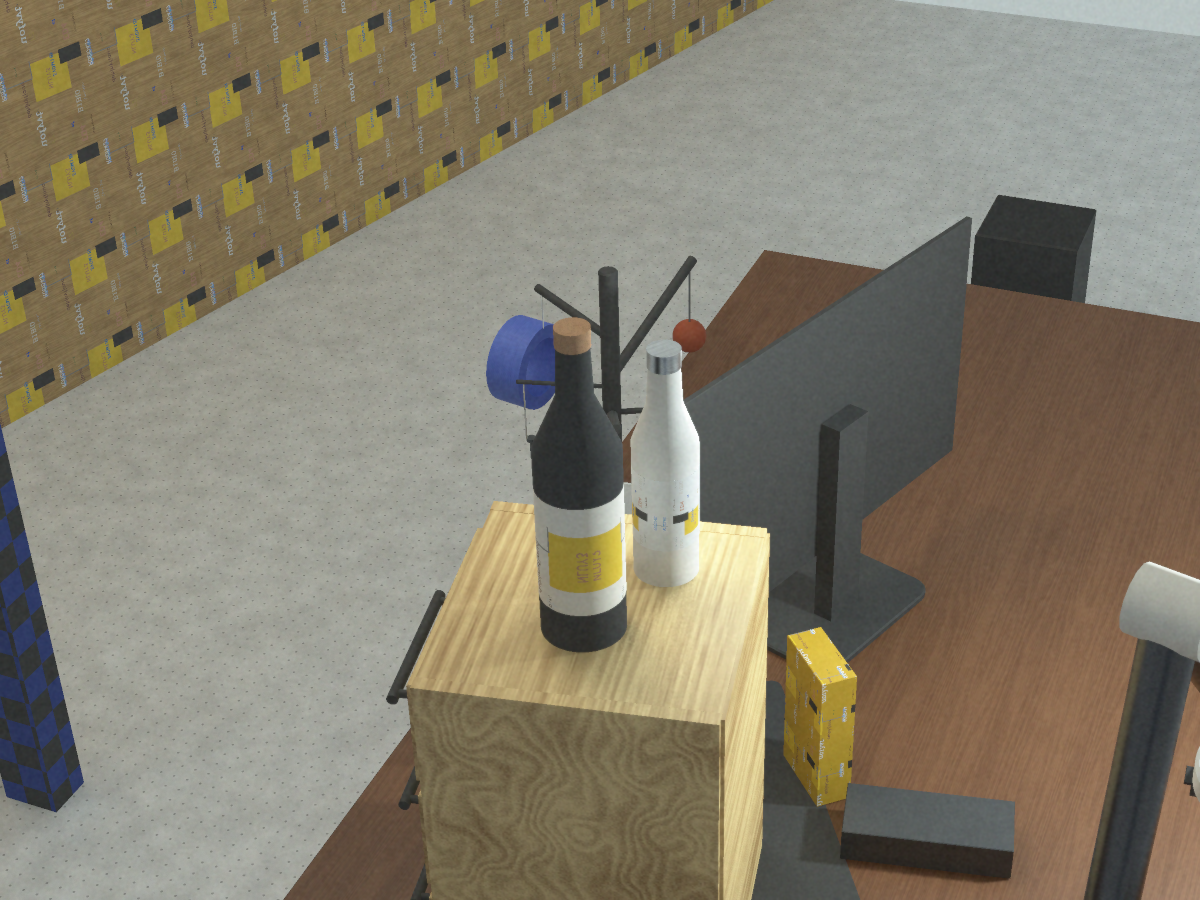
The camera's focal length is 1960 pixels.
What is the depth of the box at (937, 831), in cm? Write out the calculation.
True span ≈ 17.2 cm
Opposite edges: (843, 820), (1013, 840)
Span in pixels = √((1013 - 843)² + (840 - 820)²) = 171 px
Distance = focal length · true span / span in pixels = 1960 · 17.2 / 171 = 197.1 cm
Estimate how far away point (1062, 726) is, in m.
2.183
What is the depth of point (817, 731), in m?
2.035
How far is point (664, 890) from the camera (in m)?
1.719
